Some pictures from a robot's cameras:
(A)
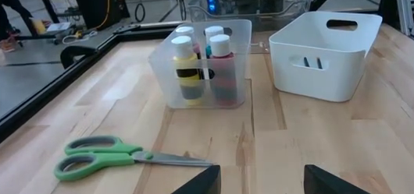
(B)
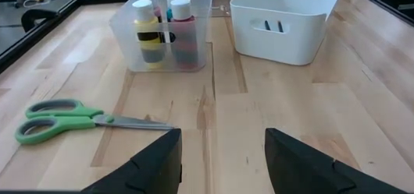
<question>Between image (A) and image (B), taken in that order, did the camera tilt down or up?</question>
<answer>Down.</answer>
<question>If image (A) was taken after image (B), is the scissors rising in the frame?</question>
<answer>No.</answer>
